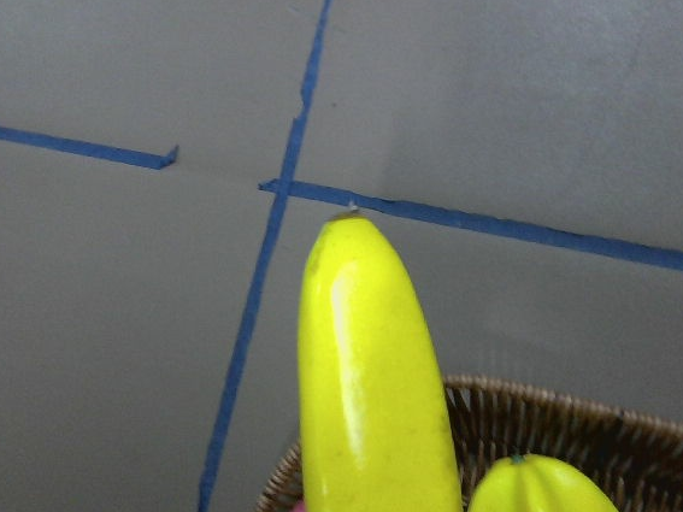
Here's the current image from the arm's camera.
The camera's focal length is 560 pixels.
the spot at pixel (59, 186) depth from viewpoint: 40.7 cm
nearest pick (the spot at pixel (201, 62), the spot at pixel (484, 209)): the spot at pixel (484, 209)
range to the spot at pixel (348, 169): 34.8 cm
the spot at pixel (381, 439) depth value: 12.6 cm
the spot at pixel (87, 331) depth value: 38.2 cm
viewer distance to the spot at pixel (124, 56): 40.8 cm
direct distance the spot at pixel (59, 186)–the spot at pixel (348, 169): 22.0 cm
